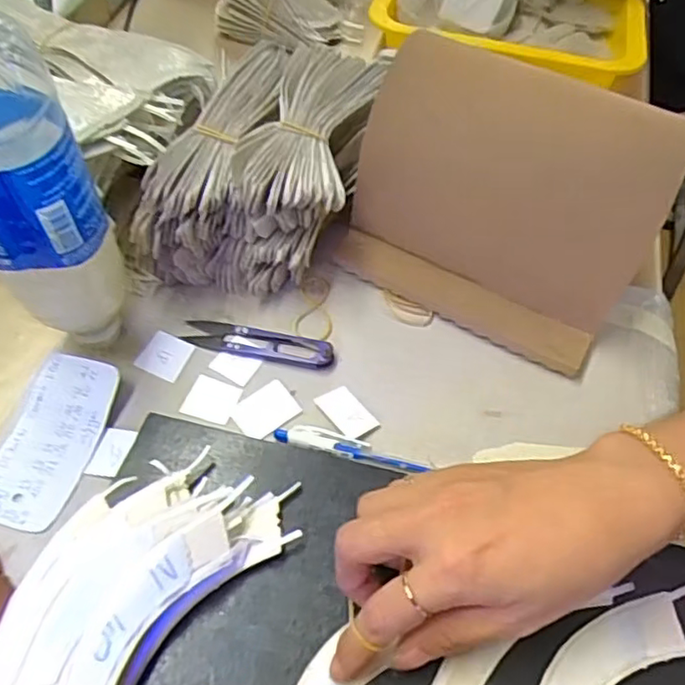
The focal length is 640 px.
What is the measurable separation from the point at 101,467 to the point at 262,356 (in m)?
0.117

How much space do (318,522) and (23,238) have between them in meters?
0.204

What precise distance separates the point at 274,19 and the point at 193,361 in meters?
0.367

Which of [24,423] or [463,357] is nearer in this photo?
[24,423]

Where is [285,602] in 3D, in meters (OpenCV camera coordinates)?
(-0.028, 0.127, 0.313)

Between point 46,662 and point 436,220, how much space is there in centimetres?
33.2

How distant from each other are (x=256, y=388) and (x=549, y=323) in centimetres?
19.5

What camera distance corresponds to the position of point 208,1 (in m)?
0.673

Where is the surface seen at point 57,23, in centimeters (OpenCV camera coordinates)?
(-19.8, -22.1, 44.6)

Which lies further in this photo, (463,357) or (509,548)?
(463,357)

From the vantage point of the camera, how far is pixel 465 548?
262mm

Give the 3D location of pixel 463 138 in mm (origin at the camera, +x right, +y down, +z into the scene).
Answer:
(75, -127, 399)

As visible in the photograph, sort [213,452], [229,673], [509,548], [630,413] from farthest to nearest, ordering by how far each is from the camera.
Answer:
[630,413] > [213,452] > [229,673] > [509,548]

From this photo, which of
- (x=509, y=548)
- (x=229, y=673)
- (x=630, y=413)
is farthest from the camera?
(x=630, y=413)

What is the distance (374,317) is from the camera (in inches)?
17.31

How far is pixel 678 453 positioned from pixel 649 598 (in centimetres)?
8.1

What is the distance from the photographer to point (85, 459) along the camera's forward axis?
37.3 cm

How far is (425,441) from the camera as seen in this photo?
0.388m

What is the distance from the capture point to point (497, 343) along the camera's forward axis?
42.6 centimetres

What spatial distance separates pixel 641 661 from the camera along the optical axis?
0.963 ft

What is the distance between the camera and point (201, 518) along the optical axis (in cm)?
30.6

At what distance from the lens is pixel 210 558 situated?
0.985 ft

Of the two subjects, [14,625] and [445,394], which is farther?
[445,394]
